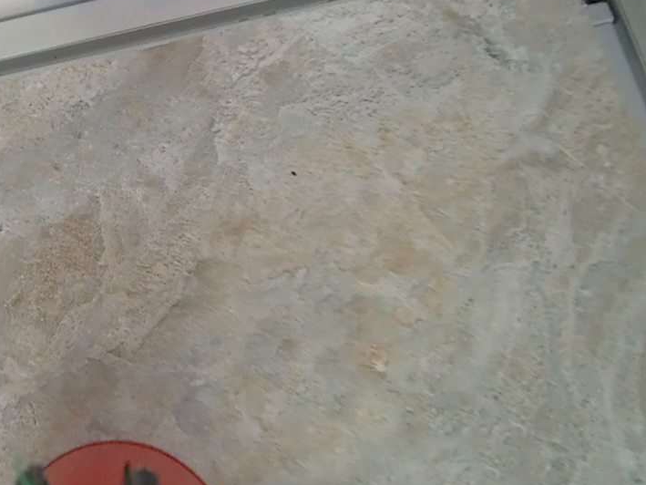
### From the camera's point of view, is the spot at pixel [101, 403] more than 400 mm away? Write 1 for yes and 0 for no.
0

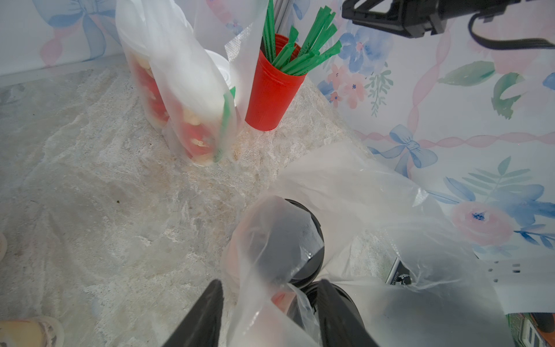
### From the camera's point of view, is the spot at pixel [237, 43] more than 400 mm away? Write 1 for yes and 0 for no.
0

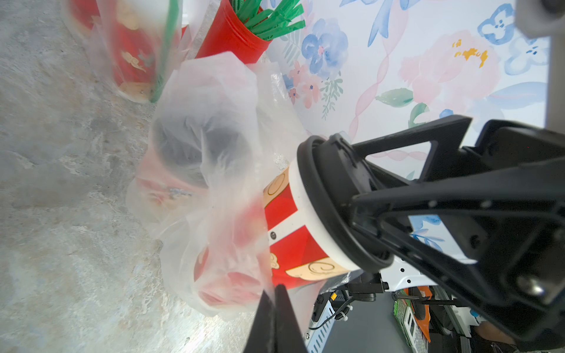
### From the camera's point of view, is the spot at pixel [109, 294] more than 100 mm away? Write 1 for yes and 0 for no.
1

